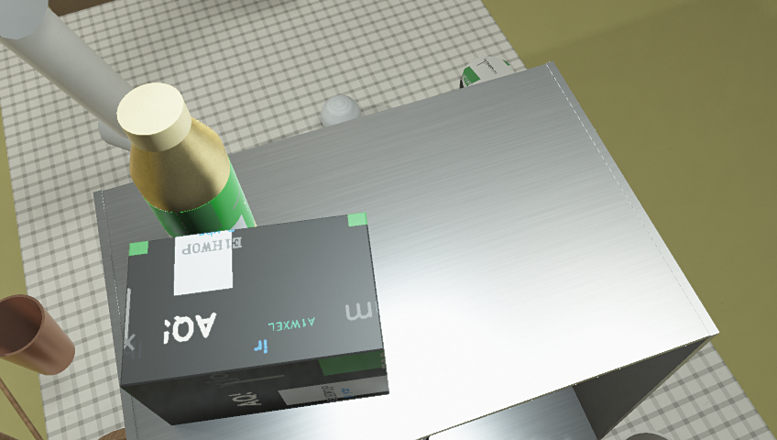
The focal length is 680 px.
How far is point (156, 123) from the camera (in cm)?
30.4
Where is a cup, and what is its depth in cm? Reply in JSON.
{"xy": [21, 330], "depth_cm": 81.4}
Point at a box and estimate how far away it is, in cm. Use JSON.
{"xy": [253, 320], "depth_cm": 31.4}
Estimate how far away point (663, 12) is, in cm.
248.1
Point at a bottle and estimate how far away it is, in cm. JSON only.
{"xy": [180, 165], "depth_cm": 32.2}
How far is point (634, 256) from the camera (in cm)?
40.6
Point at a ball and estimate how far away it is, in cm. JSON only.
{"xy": [339, 110], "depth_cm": 108.5}
